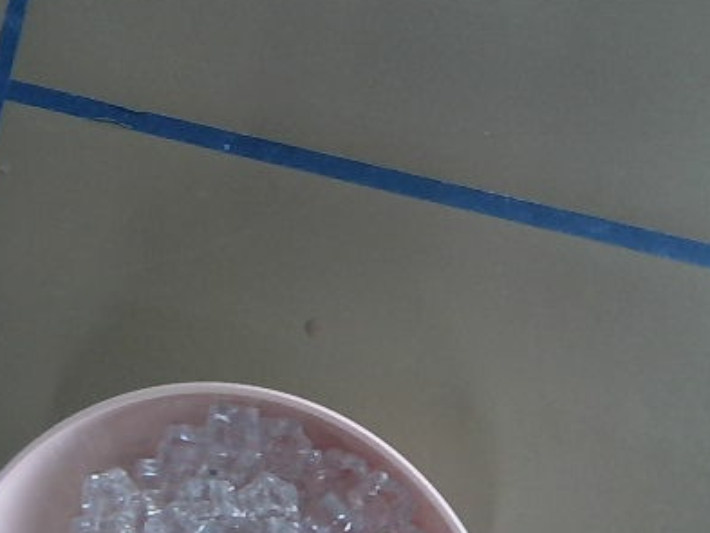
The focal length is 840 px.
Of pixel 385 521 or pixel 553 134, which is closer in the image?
pixel 385 521

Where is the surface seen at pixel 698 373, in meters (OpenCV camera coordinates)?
(0.148, 0.046, 0.364)

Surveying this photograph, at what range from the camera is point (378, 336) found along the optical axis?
374 millimetres

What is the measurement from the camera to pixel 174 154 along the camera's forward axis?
0.384 meters

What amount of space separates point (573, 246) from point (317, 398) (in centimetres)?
13.2

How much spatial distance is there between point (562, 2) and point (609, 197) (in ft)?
0.290

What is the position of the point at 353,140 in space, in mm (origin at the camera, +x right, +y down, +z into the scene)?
(-1, -57, 378)

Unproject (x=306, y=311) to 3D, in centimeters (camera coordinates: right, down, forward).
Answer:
(-2.2, 2.0, 37.7)

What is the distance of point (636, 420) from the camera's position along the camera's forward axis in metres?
0.365

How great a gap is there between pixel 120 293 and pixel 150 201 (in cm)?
4.5

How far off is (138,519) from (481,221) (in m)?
0.194

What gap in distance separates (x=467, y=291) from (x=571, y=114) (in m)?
0.090

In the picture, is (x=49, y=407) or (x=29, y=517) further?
(x=49, y=407)

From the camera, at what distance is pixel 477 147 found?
374mm

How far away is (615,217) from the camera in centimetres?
36.9

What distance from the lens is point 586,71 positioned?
37.2 centimetres

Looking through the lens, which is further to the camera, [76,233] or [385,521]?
[76,233]

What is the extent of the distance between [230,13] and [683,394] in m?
0.263

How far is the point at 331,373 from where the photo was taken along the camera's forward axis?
37.5 cm

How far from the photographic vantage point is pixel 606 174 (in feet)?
1.212

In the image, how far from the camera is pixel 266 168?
38.0 centimetres
